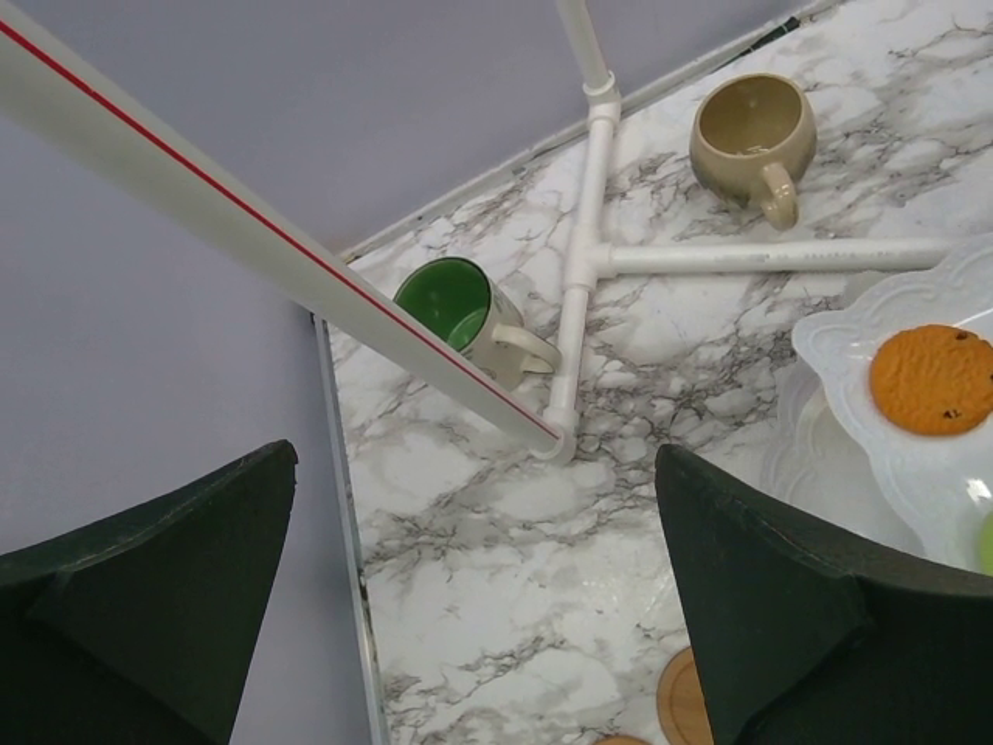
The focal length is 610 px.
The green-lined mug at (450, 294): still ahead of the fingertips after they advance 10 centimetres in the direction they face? yes
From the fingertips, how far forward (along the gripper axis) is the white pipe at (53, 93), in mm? around 66 millimetres
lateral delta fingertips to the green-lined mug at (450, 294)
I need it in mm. left 40 millimetres
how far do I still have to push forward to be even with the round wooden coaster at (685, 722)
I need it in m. around 0.011 metres
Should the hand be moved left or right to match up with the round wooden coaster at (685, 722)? right
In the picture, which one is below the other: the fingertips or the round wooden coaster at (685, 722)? the round wooden coaster at (685, 722)
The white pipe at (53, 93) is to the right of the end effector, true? no
